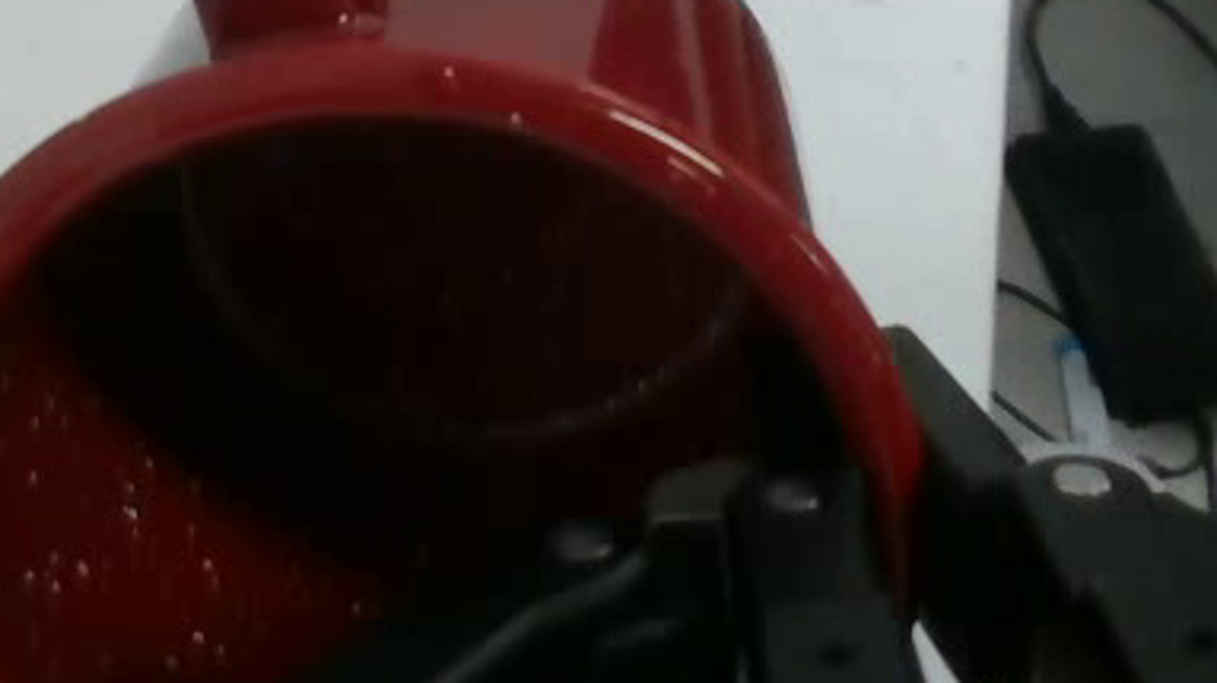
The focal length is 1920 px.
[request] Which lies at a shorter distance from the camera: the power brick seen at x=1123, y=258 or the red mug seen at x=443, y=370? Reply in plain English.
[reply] Should be the red mug.
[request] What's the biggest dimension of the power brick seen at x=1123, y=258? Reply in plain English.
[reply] It measures roughly 7.4 inches.
